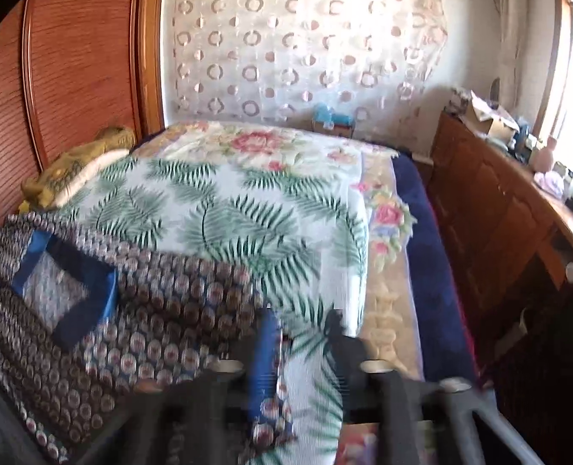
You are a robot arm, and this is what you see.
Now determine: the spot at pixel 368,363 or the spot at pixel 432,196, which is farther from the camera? the spot at pixel 432,196
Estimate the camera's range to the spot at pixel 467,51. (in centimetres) 130.8 cm
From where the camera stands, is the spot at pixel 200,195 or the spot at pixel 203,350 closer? the spot at pixel 203,350
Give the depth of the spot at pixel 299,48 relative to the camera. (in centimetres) 167.3 cm
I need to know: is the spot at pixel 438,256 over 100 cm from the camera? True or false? false
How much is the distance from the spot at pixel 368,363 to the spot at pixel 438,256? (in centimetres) 76.3 cm
